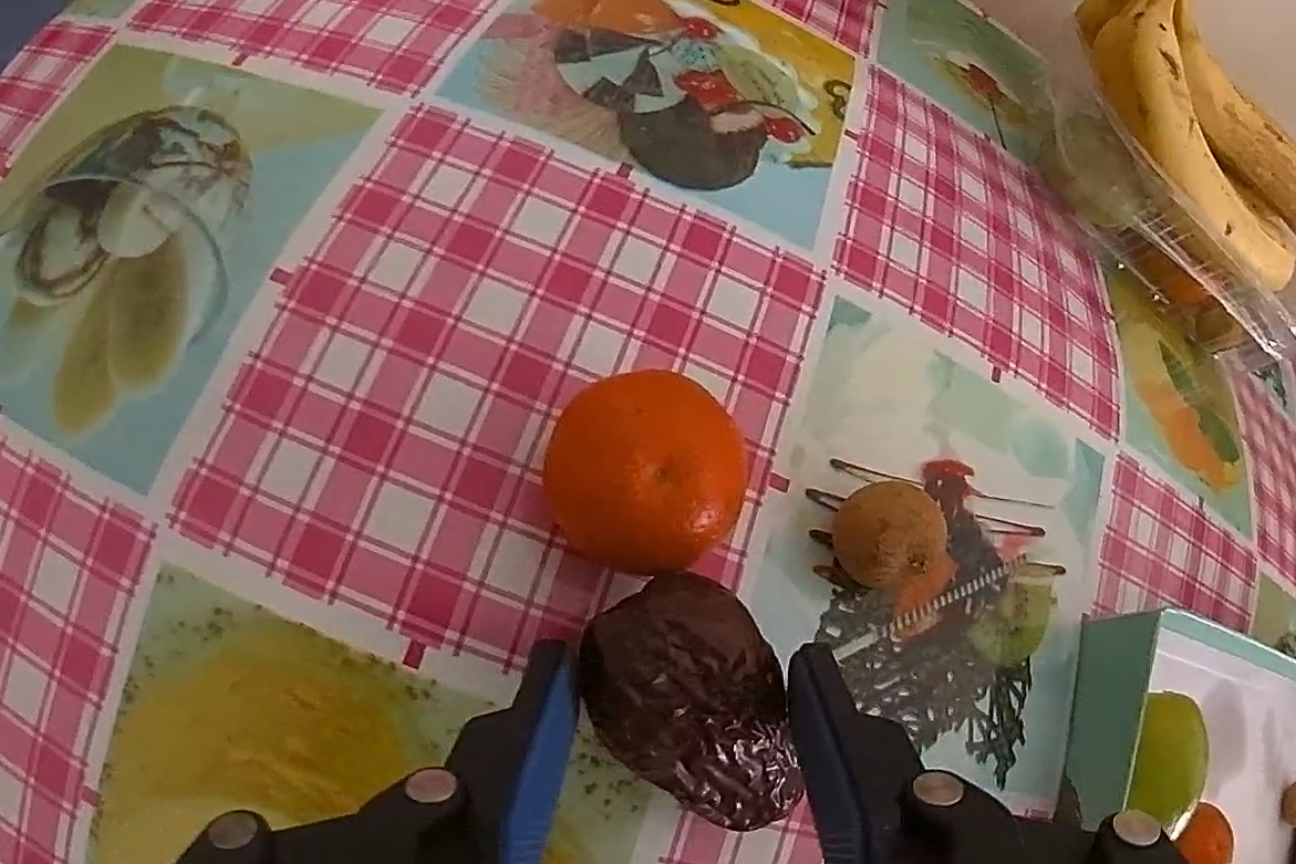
### Out of the table at (401, 321) and the wrinkled dark fruit at (691, 703), which is closer in?
Of the table at (401, 321) and the wrinkled dark fruit at (691, 703), the lower depth value goes to the wrinkled dark fruit.

### From this photo, how wide is the wrinkled dark fruit at (691, 703), in cm?
A grasp on the wrinkled dark fruit at (691, 703) requires a jaw opening of about 3.3 cm.

### How far off is the table at (401, 321) from the wrinkled dark fruit at (691, 703), in cm?
The distance separating the wrinkled dark fruit at (691, 703) and the table at (401, 321) is roughly 10.1 cm.

